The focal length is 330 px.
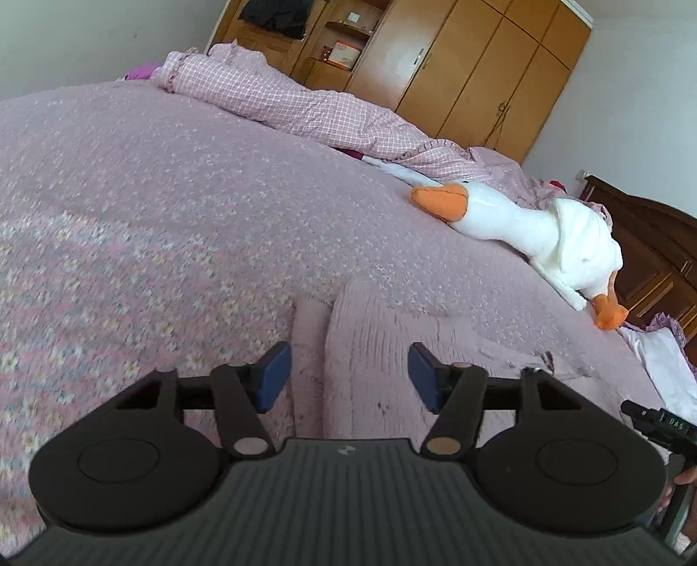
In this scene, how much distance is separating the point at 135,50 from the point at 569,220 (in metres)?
2.66

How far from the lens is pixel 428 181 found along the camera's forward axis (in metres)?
0.86

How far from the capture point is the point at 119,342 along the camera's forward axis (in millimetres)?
144

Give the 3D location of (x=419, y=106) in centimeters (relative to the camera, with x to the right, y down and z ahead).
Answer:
(57.4, -135.9, 235.8)

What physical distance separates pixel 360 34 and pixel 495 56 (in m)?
1.16

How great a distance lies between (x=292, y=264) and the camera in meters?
0.29

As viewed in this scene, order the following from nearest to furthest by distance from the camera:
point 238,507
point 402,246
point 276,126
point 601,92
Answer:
point 238,507 < point 402,246 < point 276,126 < point 601,92

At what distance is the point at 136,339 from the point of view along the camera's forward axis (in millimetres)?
152

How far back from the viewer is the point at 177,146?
1.255 ft

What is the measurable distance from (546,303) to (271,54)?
314.1cm

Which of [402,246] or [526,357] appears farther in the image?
[402,246]

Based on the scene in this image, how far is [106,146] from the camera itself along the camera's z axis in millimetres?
298

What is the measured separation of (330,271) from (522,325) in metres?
0.31

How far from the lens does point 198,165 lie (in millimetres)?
361

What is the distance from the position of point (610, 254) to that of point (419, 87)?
2.08m

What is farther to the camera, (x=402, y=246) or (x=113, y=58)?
(x=113, y=58)

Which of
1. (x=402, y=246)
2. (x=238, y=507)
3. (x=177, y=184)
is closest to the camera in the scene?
(x=238, y=507)

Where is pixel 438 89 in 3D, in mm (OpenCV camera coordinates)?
(728, -1502, 2269)

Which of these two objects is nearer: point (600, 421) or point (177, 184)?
point (600, 421)

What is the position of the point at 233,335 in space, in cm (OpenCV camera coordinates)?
(-7.1, 3.8, 19.2)

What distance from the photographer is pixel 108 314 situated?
0.500 ft

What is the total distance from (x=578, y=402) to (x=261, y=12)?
3.29 m

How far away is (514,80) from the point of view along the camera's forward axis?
2168 mm
